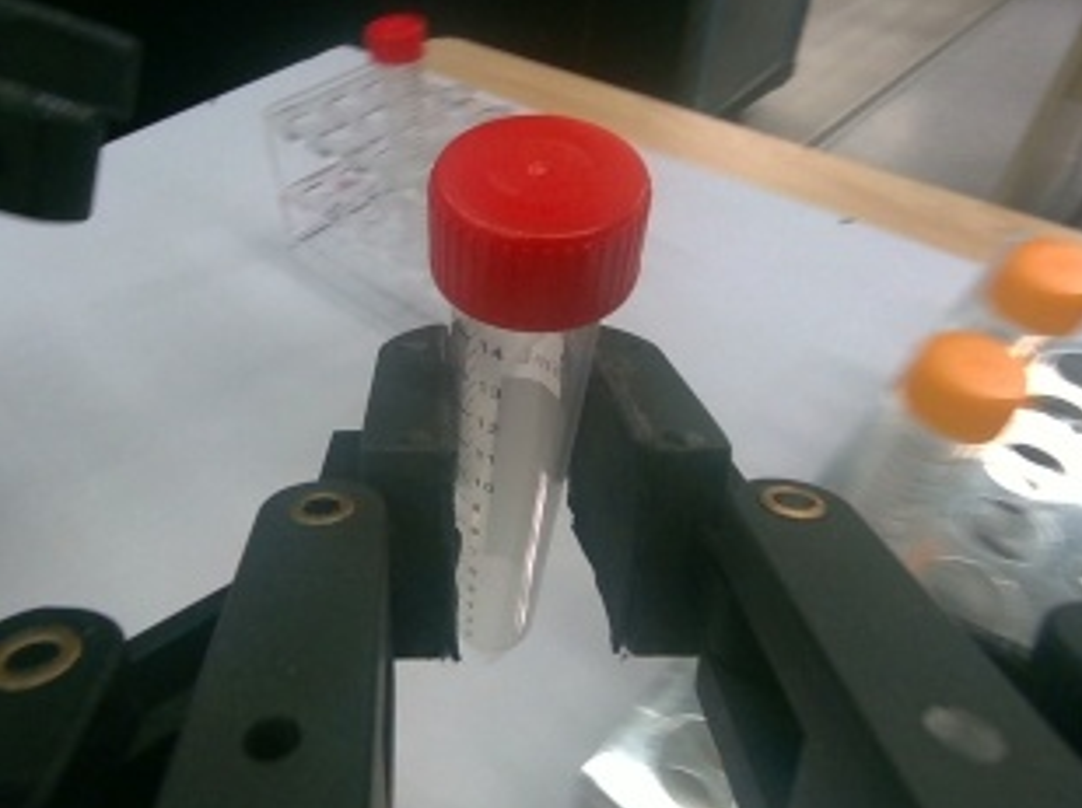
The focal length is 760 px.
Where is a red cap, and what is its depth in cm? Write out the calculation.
Pixel: (537, 190)
Opposite edges: (541, 117), (541, 330)
Apparent size = 330 − 117 = 213 px
True size ≈ 1.9 cm
Distance from the camera = focal length × true size ÷ apparent size = 760 × 1.9 ÷ 213 = 6.8 cm
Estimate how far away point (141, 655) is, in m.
0.064
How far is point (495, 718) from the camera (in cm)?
22.5
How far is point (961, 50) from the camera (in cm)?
222.3
